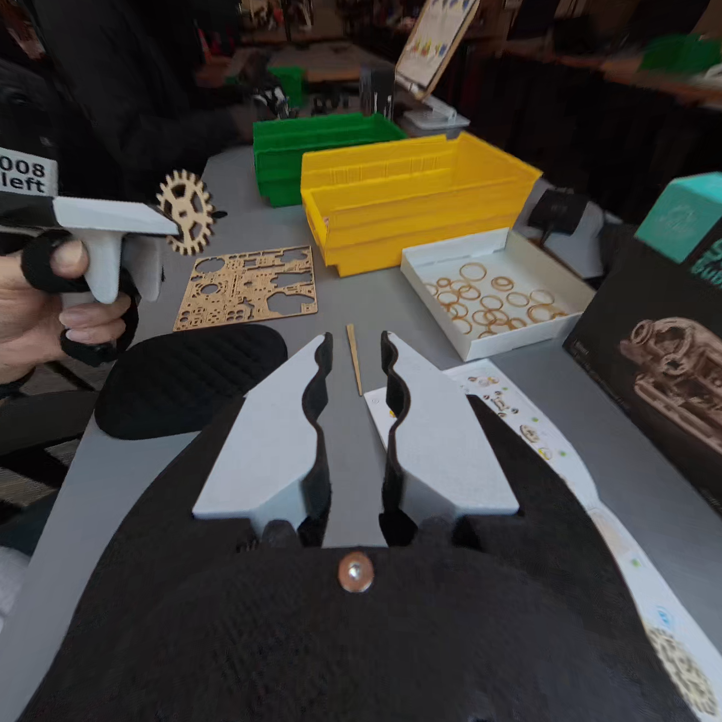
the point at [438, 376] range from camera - 103 millimeters
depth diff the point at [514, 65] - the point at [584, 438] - 2531 millimeters
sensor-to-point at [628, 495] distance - 235 millimeters
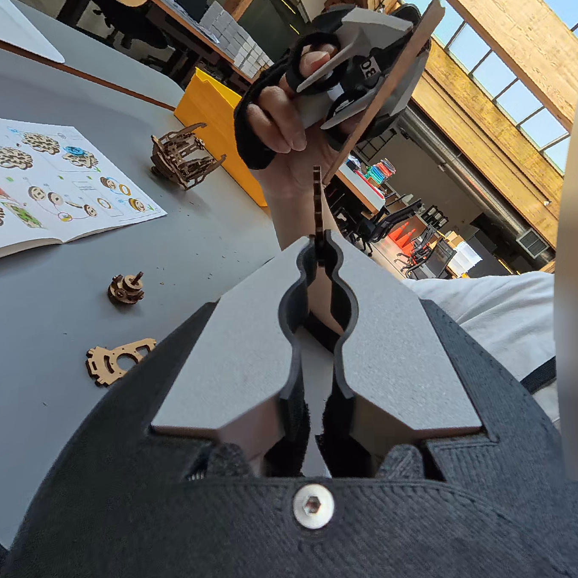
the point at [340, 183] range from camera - 1856 millimeters
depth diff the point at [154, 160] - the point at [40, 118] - 69 millimeters
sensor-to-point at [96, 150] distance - 417 millimeters
